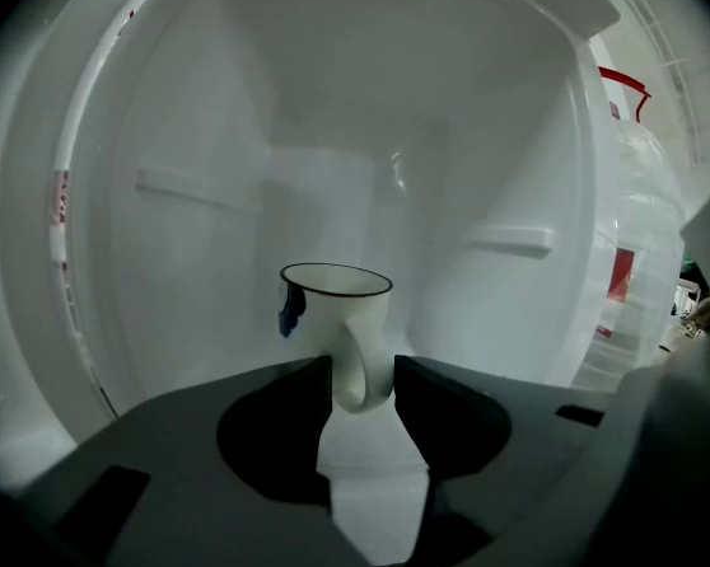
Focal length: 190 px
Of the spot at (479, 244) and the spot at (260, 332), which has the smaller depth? spot at (479, 244)
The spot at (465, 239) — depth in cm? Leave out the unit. 15.3
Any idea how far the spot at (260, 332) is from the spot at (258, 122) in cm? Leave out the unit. 23.5
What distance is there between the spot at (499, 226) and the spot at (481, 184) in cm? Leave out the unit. 4.4
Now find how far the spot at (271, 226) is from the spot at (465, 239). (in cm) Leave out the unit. 19.5
